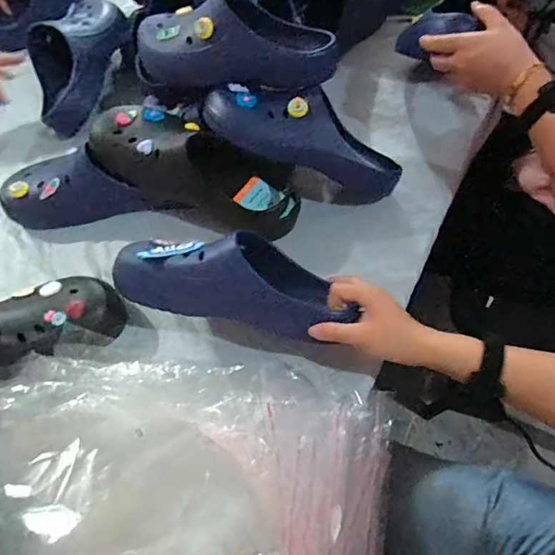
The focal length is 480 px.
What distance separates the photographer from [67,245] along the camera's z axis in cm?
70.2

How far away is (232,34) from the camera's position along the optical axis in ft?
1.91

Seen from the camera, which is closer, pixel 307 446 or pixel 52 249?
pixel 307 446

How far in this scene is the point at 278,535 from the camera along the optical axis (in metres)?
0.45

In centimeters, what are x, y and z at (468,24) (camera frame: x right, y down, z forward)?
(24.0, -31.5, 57.1)

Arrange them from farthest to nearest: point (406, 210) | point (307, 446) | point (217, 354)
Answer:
point (406, 210) > point (217, 354) > point (307, 446)

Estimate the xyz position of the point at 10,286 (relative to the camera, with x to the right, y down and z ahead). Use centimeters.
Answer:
(-33.8, 1.3, 67.1)

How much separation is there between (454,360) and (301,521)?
0.692 ft

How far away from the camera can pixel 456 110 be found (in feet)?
2.42

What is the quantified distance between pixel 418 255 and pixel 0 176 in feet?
2.11

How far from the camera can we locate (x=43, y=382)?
1.779ft

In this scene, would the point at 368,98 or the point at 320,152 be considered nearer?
the point at 320,152

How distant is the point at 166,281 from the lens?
52.2 centimetres

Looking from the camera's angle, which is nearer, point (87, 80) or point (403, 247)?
point (403, 247)

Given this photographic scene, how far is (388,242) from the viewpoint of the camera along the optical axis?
2.108 ft

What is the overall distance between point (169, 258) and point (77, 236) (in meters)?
0.26

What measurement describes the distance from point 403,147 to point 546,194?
225 millimetres

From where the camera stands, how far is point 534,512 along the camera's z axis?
0.48m

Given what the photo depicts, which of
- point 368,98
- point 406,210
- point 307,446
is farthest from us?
point 368,98

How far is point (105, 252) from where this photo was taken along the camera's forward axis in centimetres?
68.5

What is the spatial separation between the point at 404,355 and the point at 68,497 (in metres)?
0.35

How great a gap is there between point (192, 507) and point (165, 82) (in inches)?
20.11

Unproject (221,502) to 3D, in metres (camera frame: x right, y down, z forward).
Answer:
(-0.052, 0.223, 0.477)
